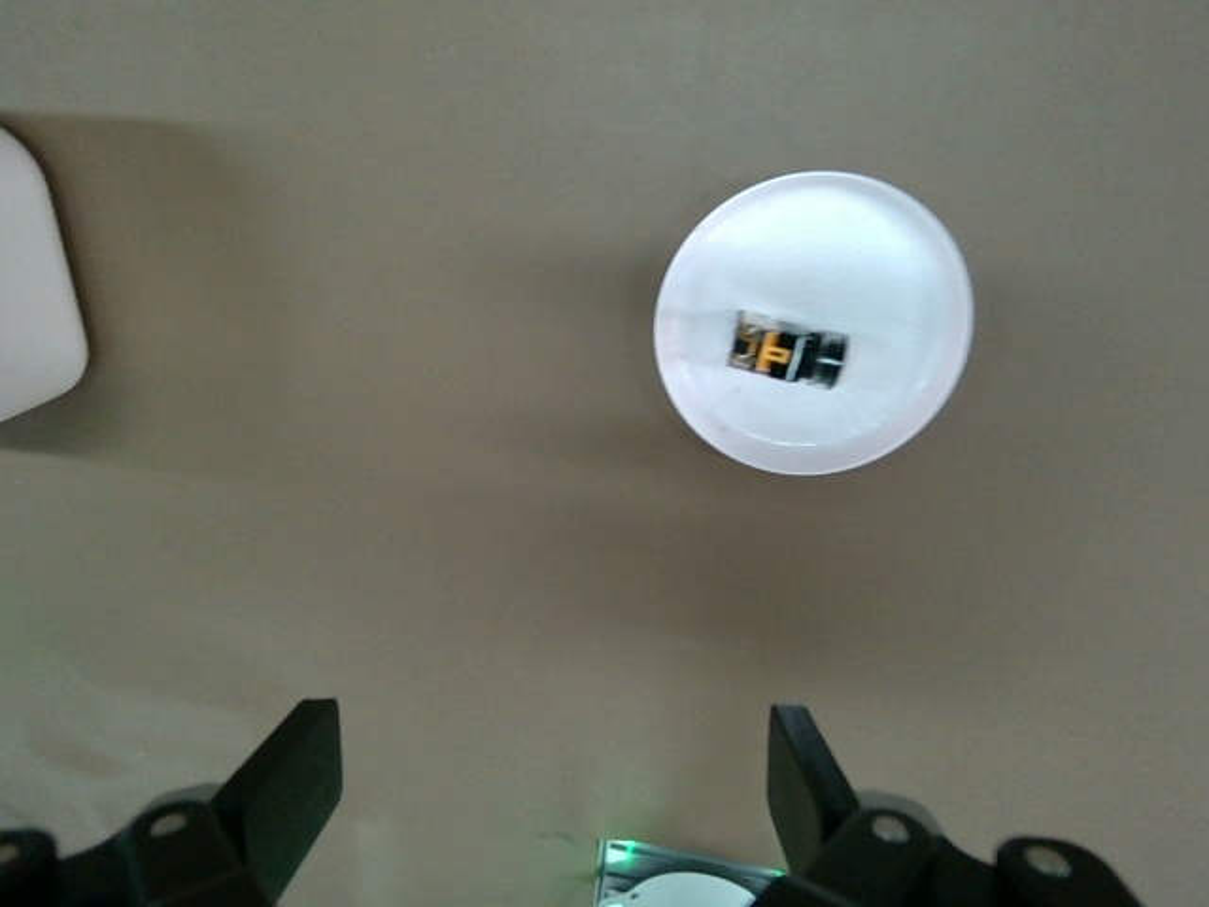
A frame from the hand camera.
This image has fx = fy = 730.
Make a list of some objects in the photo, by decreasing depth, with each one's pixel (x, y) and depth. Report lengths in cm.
- white plastic object: [42, 333], 51.0 cm
- black battery: [781, 350], 42.9 cm
- white plastic object: [860, 257], 42.7 cm

